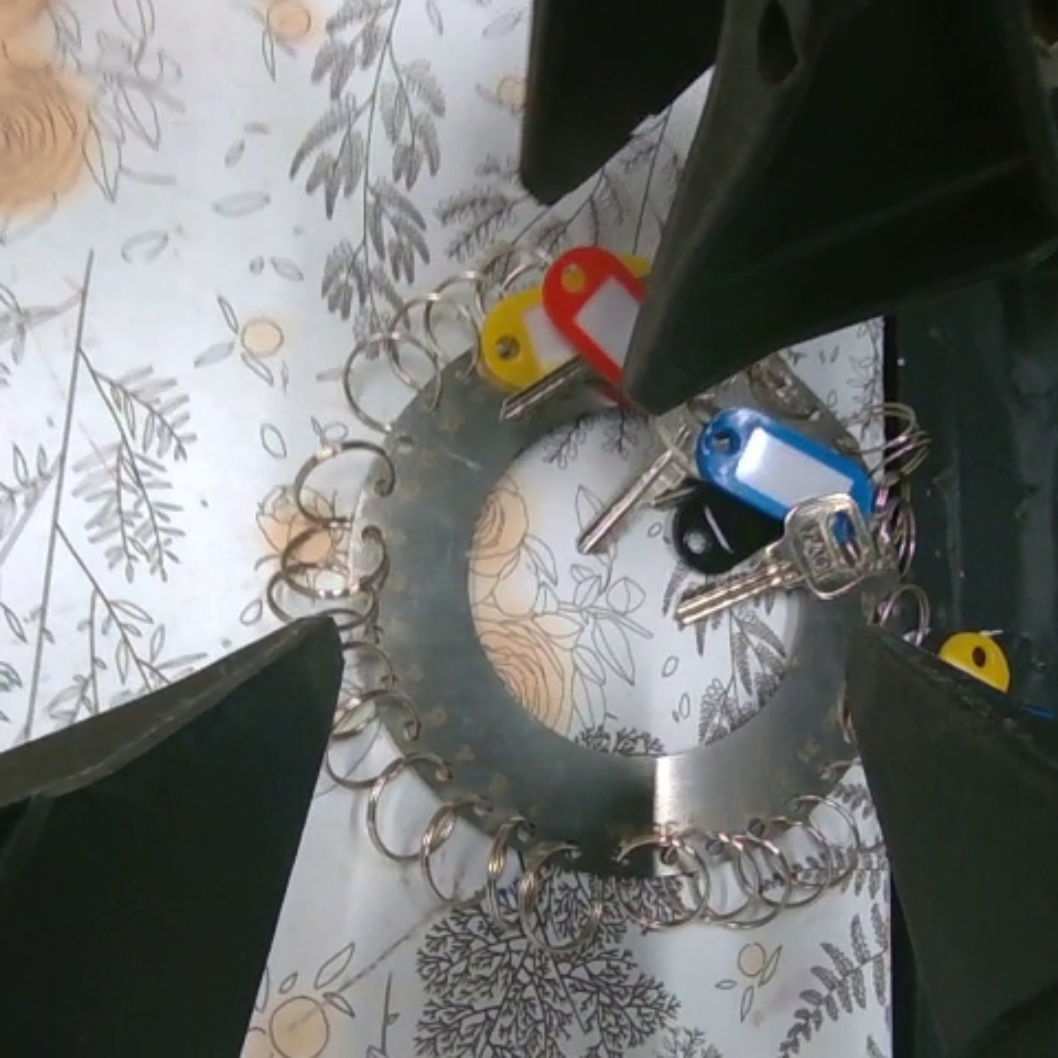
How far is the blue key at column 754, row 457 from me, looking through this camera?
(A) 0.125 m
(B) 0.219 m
B

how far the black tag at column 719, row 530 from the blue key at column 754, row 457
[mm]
20 mm.

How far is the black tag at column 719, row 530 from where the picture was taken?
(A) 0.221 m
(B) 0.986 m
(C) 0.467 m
A

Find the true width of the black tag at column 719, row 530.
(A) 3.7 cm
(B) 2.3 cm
B

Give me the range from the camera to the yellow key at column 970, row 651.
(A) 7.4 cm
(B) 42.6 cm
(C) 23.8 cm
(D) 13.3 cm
C

